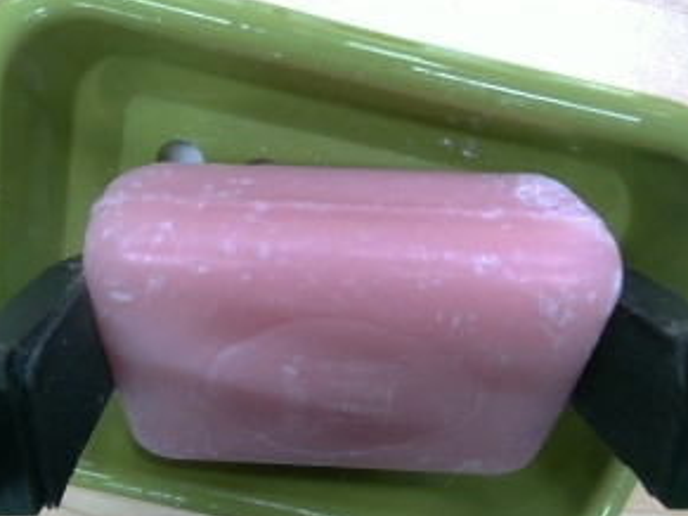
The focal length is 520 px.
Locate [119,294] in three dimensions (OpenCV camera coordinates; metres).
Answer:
(-0.031, 0.005, 0.067)

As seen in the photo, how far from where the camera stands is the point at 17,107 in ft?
0.252

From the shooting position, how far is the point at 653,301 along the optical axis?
0.247 ft

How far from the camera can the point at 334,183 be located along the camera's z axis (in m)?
0.074

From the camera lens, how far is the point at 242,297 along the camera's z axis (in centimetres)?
6.7

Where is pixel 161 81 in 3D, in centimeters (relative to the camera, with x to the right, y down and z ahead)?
(-3.4, -3.3, 9.4)

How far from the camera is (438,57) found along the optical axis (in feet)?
0.242

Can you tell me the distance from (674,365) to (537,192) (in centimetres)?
2.8

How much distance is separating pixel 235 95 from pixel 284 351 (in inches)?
2.03

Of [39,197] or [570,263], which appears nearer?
[570,263]

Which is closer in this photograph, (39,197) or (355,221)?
(355,221)

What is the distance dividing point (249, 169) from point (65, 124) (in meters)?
0.040

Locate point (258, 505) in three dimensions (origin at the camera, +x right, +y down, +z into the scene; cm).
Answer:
(-1.7, 4.8, 9.8)

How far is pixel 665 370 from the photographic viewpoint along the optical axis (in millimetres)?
70

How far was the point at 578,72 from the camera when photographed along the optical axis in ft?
0.364

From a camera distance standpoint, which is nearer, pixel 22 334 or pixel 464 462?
pixel 22 334

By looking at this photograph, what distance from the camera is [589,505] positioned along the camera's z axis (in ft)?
0.336

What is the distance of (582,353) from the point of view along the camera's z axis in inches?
2.99

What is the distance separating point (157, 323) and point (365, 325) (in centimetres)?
2.9

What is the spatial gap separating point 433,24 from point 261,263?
0.229ft

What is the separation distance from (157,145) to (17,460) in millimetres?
65
